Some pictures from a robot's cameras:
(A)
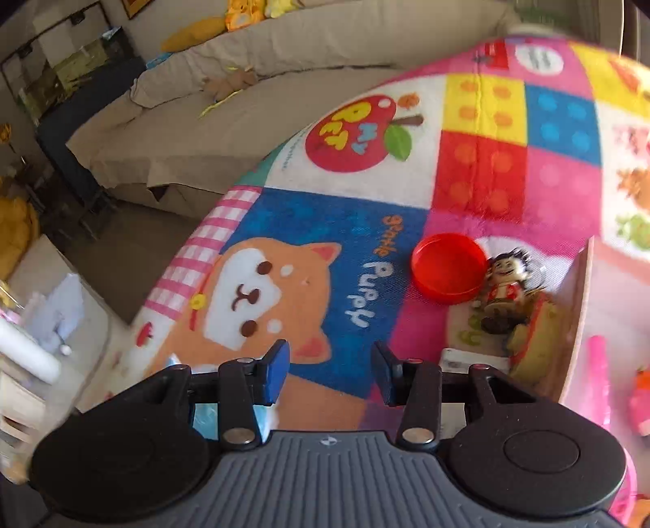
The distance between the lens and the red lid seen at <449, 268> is 23.7cm.
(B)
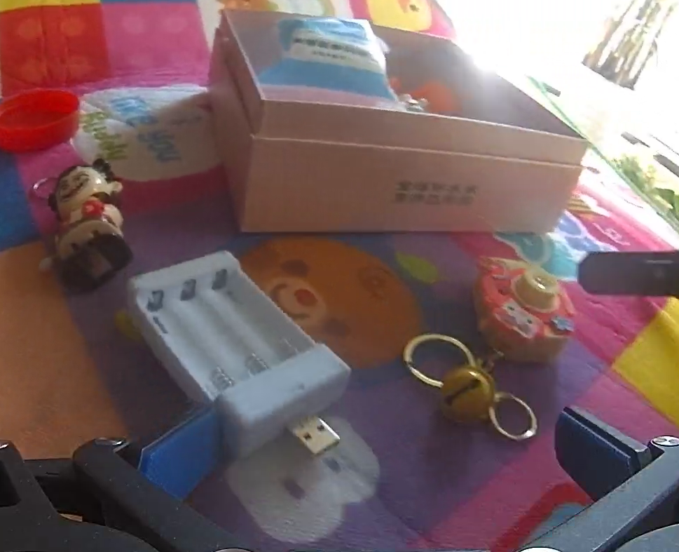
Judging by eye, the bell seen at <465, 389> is 18.4cm from the camera.
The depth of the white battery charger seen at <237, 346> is 17.2cm.
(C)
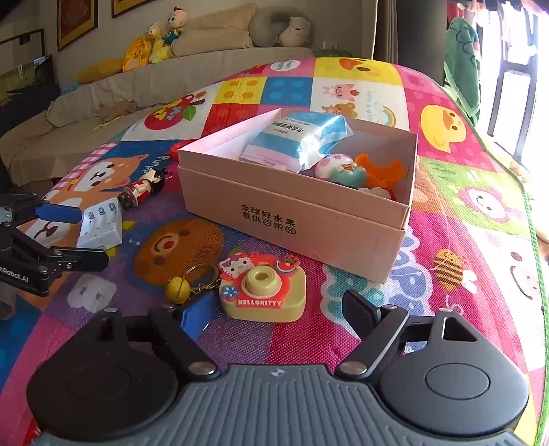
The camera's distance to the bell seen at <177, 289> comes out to 15.9cm.
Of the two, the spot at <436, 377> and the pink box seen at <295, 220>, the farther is the pink box seen at <295, 220>.
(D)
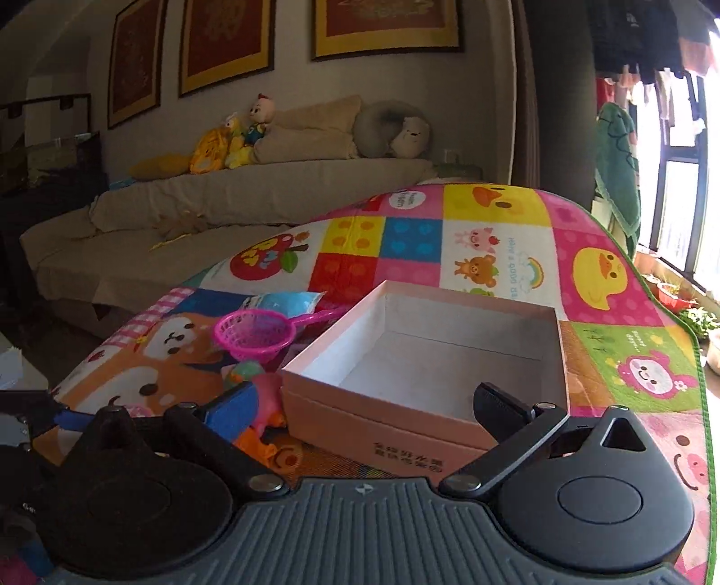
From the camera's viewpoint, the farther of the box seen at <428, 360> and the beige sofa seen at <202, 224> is the beige sofa.
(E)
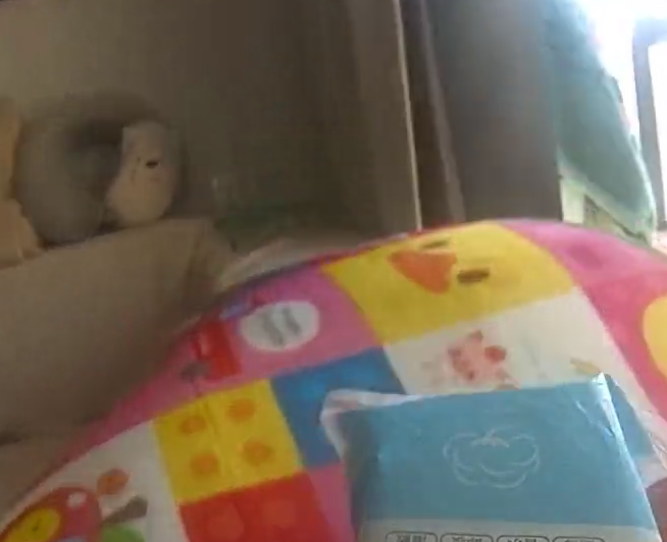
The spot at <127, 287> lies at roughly 123.4cm from the camera.
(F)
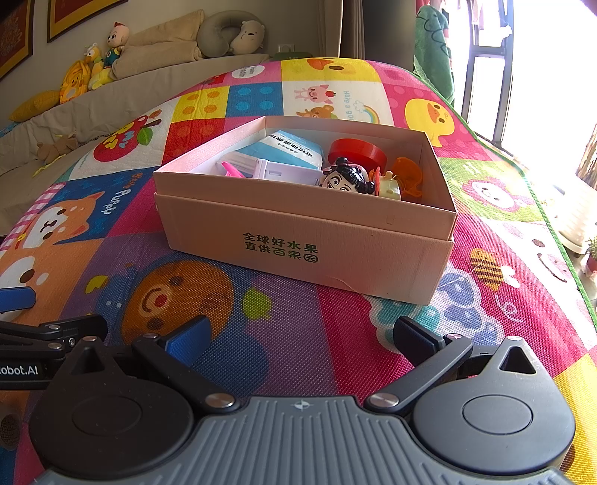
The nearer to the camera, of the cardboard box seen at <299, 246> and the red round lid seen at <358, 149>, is the cardboard box.
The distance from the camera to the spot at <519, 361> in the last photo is 6.7cm.
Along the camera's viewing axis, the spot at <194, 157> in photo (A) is 80.2cm out.
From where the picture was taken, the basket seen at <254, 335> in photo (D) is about 34.0cm away.
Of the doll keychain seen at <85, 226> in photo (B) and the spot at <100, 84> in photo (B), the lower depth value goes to the doll keychain seen at <85, 226> in photo (B).
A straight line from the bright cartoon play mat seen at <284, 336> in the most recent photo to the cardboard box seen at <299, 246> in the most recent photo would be 5.4cm long.
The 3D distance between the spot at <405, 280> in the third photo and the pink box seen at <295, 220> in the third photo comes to 9.9cm.
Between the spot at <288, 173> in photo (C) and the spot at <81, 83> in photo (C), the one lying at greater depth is the spot at <81, 83> in photo (C).
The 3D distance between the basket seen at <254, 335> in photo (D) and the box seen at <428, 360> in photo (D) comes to 18.7cm.
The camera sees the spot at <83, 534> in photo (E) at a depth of 49.7cm.
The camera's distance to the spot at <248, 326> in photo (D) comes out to 33.9cm.
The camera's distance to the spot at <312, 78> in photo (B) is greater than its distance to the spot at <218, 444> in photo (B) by 16.1cm.
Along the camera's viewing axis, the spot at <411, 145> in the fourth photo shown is 121.3cm out.
